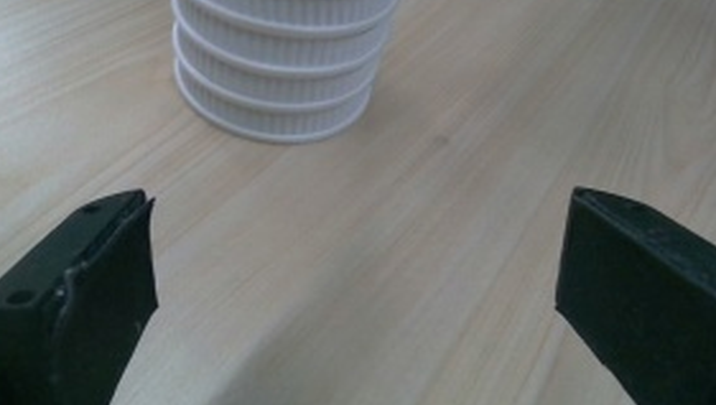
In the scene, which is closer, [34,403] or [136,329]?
[34,403]

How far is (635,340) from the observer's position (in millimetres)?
76

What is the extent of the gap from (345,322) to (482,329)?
0.042 m

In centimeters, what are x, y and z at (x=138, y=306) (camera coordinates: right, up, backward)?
(-3.6, -1.7, -8.8)

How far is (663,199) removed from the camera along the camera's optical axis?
0.228 m

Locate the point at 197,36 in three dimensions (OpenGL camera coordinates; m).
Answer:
(-0.053, 0.054, -0.175)

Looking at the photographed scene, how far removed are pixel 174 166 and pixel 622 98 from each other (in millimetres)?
205

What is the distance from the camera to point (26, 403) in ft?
0.208

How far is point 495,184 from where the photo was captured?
210 millimetres

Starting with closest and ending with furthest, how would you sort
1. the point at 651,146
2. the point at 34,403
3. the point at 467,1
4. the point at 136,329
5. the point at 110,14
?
the point at 34,403
the point at 136,329
the point at 110,14
the point at 651,146
the point at 467,1

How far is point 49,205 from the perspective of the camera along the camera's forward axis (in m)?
0.161

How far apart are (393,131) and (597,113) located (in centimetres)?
9.9

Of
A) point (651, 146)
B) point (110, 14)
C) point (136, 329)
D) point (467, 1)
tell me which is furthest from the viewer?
point (467, 1)

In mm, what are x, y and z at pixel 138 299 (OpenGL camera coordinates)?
(-36, -16, -88)

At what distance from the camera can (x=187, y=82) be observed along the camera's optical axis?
0.647ft

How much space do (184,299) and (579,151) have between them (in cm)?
16.8

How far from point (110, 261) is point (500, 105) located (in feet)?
0.645

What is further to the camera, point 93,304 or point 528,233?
point 528,233

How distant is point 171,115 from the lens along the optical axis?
0.640ft

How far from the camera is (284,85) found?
0.179 m

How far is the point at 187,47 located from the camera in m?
0.187

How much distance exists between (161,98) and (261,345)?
0.103 m
